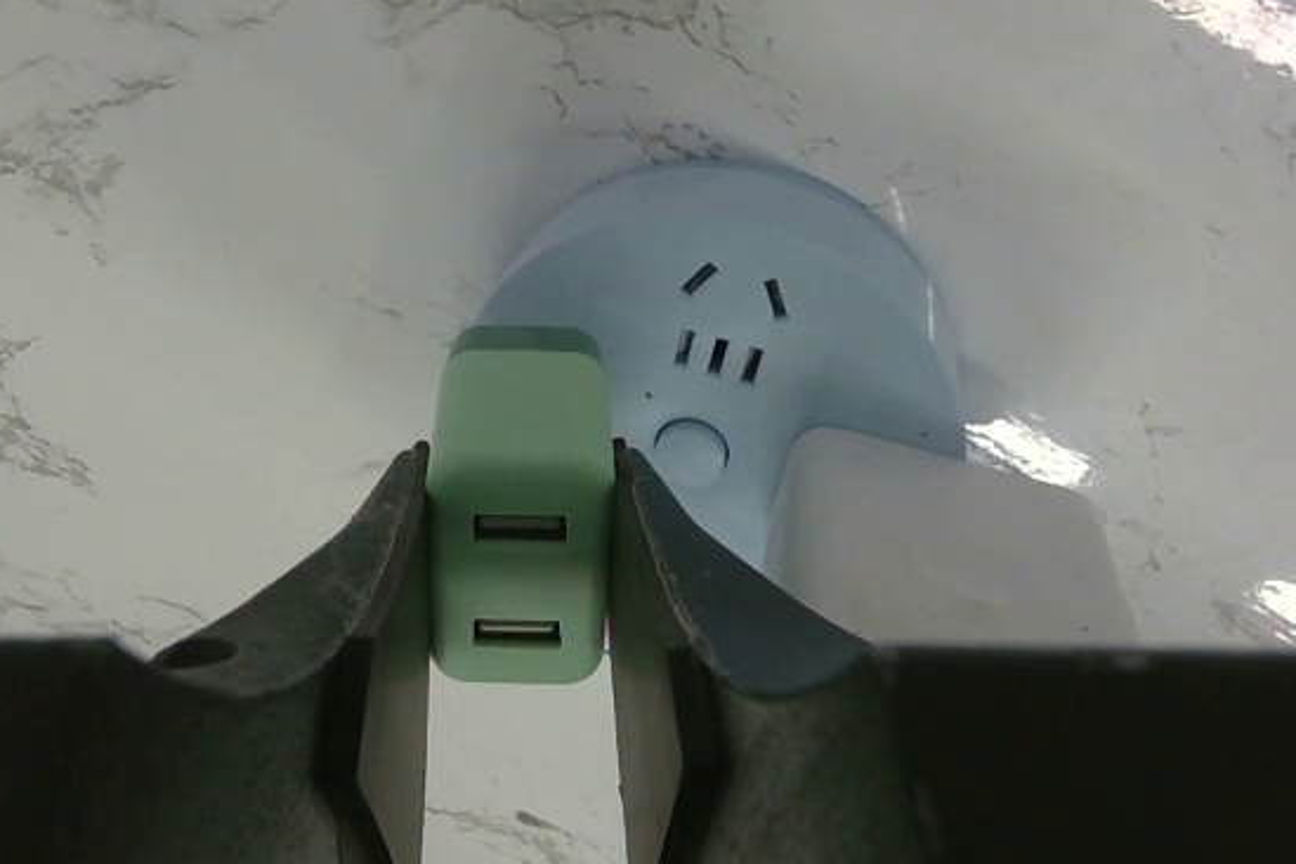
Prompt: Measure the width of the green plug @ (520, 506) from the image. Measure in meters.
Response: 0.024 meters

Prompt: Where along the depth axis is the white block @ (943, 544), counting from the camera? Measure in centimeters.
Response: 14.0 centimeters

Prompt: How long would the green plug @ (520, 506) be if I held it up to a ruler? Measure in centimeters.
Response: 5.4 centimeters

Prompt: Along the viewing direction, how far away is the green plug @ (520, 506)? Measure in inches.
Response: 4.9 inches

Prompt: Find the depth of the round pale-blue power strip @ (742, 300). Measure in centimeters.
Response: 16.0 centimeters

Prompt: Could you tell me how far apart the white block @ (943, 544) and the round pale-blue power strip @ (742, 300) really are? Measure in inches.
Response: 2.0 inches

